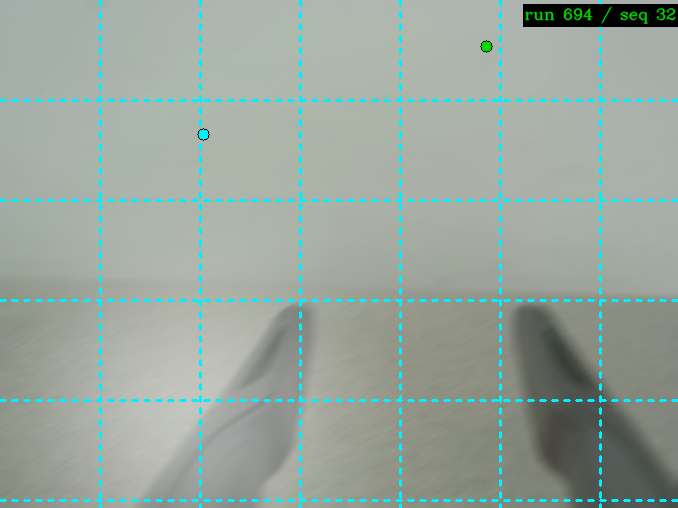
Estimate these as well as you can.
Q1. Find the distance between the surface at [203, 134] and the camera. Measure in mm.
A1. Approximately 655 millimetres

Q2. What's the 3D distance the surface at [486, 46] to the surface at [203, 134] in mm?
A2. Approximately 346 millimetres

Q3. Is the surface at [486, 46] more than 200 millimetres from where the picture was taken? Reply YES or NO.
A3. YES

